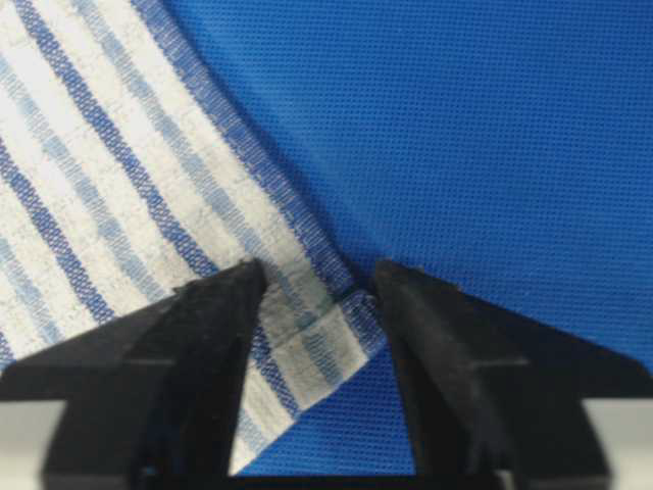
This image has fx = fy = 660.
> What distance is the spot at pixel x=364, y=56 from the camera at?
I'd estimate 16.1cm.
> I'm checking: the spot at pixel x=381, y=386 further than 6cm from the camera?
Yes
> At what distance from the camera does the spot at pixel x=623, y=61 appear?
It's about 15.5cm away.
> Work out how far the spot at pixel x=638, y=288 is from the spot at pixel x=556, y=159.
About 3.5cm, straight-line.
